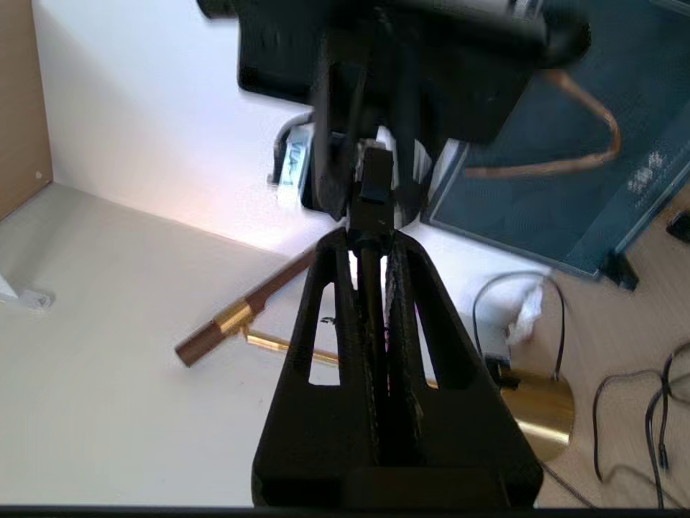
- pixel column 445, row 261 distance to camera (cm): 76.6
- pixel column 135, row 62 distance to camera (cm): 63.7
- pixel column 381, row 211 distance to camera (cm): 11.9
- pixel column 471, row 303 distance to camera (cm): 81.5
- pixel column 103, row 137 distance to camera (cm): 71.0
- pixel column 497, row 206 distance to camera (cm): 58.6
